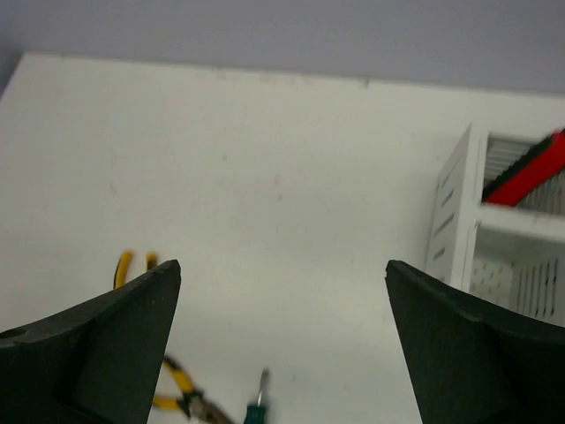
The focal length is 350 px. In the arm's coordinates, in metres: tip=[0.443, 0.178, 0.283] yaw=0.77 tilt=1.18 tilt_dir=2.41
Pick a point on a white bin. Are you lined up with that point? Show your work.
White bin: at (459, 213)
Spot straight below the gripper: (325, 310)
Error right in the image ≈ 0.127 m
Error up in the image ≈ 0.071 m
Image right, in the arm's axes = (cos(yaw), sin(yaw)) = (cos(0.77), sin(0.77)) = (0.718, 0.696)
Image up, in the arm's axes = (-sin(yaw), cos(yaw)) = (-0.696, 0.718)
Move = error right × image right + error up × image up = 0.127 × (0.718, 0.696) + 0.071 × (-0.696, 0.718) = (0.042, 0.139) m
Goal = tip + move = (0.443, 0.178) + (0.042, 0.139) = (0.485, 0.317) m
Distance to move = √(0.042² + 0.139²) = 0.145 m
Lined up (within 0.02 m)? 0.145 ≥ 0.02, so no
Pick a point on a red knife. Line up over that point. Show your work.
Red knife: at (530, 169)
Spot straight below the gripper: (325, 310)
Error right in the image ≈ 0.204 m
Error up in the image ≈ 0.117 m
Image right, in the arm's axes = (cos(yaw), sin(yaw)) = (cos(0.77), sin(0.77)) = (0.718, 0.696)
Image up, in the arm's axes = (-sin(yaw), cos(yaw)) = (-0.696, 0.718)
Move = error right × image right + error up × image up = 0.204 × (0.718, 0.696) + 0.117 × (-0.696, 0.718) = (0.065, 0.226) m
Goal = tip + move = (0.443, 0.178) + (0.065, 0.226) = (0.508, 0.404) m
Distance to move = √(0.065² + 0.226²) = 0.235 m
Lined up before moving (within 0.02 m)? 0.235 ≥ 0.02, so no
